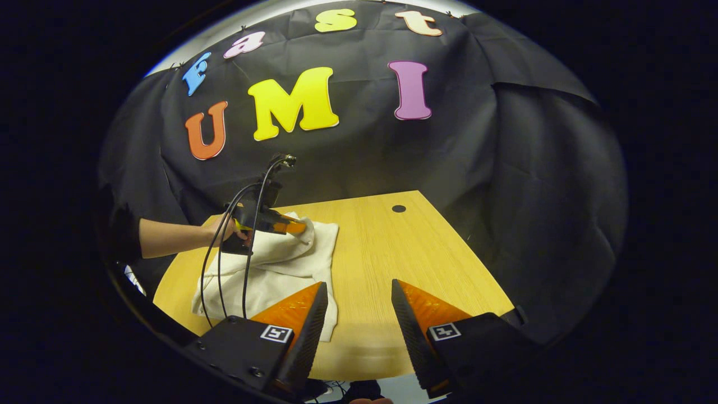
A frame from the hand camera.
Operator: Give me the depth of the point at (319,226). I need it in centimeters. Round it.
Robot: 61 cm.
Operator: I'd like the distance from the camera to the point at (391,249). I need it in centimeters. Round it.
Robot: 50 cm.
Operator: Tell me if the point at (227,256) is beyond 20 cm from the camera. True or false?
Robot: True.
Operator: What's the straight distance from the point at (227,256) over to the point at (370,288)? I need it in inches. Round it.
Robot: 19 in.
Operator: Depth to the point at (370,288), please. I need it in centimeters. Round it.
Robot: 38 cm.
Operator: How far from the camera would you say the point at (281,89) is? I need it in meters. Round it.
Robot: 0.52 m.
